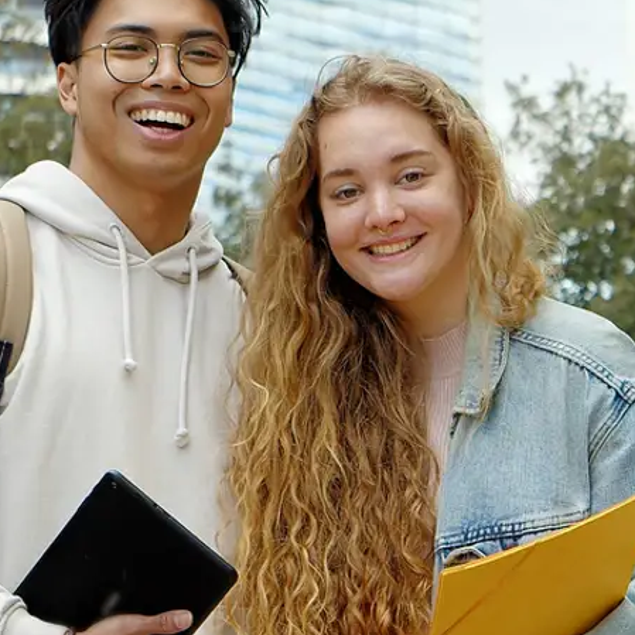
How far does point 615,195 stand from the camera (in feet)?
73.3

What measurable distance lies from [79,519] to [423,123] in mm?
1040

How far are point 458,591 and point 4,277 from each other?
1.09 metres

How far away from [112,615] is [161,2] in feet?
4.25

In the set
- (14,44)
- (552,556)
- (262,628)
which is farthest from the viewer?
(14,44)

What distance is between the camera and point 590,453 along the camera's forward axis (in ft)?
10.3

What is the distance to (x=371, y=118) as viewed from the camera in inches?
129

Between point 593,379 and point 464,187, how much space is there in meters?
0.48

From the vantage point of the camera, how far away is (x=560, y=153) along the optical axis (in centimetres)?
2377

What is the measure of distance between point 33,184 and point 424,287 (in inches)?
31.9

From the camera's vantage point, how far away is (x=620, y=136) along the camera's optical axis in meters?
24.0

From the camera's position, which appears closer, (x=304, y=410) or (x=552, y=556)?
(x=552, y=556)

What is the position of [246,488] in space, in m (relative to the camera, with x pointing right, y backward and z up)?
(-0.13, -3.23, -0.33)

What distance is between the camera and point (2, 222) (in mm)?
3259

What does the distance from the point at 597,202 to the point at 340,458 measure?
19.5 metres

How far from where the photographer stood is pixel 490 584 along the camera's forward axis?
2.64 m

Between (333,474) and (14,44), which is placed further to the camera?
(14,44)

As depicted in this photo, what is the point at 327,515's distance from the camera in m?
3.23

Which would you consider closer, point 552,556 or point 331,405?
point 552,556

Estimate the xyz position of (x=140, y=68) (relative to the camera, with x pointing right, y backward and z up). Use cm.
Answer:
(-36, -346, 51)

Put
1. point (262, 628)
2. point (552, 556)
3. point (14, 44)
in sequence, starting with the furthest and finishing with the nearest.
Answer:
point (14, 44), point (262, 628), point (552, 556)

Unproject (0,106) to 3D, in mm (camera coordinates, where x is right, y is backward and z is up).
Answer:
(-4383, -23625, 2921)

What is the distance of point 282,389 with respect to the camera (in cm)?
332
